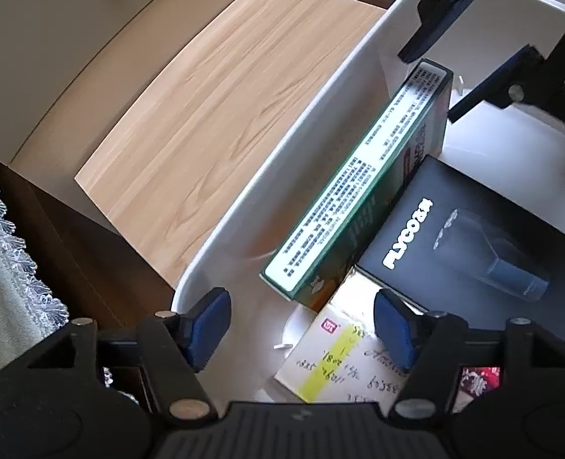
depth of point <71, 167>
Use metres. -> 0.350
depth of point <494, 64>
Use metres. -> 0.227
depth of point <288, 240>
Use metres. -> 0.170
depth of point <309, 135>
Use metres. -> 0.166
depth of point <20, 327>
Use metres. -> 0.335
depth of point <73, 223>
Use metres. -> 0.642
